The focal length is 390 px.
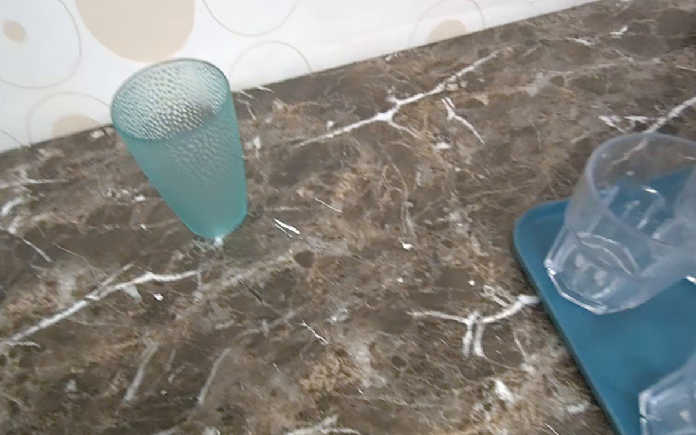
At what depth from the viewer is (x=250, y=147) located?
39.4 cm

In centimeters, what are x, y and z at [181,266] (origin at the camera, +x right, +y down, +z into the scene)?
(-14.1, 3.9, 31.4)

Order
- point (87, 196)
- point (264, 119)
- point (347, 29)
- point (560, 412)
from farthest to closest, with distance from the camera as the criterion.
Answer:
1. point (347, 29)
2. point (264, 119)
3. point (87, 196)
4. point (560, 412)

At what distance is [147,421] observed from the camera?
0.804ft

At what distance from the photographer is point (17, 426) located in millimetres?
240

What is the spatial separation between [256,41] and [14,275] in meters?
0.319

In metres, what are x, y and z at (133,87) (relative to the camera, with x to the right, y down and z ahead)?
(-0.151, -0.085, 0.268)

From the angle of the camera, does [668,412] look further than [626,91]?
No

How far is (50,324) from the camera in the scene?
0.283 meters

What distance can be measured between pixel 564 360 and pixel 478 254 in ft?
0.302

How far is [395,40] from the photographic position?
492mm

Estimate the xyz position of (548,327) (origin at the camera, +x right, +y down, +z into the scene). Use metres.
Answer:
(0.143, 0.076, 0.292)

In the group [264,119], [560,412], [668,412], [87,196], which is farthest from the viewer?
[264,119]

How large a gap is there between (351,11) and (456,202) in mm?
241

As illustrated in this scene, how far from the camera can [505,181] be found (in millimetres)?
371

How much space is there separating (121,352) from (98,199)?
0.508ft

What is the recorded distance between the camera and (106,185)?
0.364 m

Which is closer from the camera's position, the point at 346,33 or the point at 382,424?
the point at 382,424

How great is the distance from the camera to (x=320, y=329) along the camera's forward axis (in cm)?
28.6

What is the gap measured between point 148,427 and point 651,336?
1.149ft

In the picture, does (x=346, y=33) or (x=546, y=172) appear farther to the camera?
(x=346, y=33)

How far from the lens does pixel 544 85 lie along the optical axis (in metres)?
0.448

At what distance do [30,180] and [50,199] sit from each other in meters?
0.039
